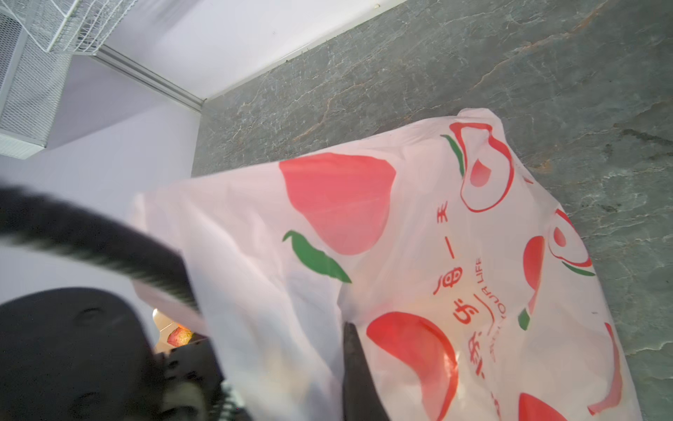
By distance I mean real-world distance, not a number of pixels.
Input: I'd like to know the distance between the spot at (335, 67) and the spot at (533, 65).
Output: It's about 32cm.
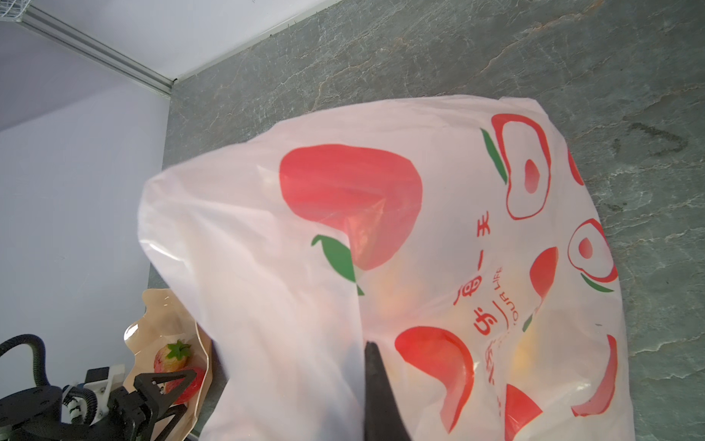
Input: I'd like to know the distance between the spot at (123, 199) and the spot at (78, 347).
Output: It's about 31cm.
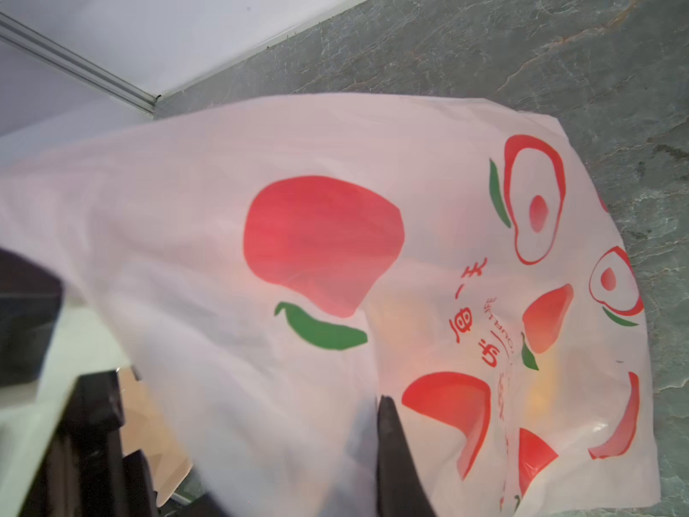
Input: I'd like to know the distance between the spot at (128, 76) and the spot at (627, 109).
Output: It's about 89cm.
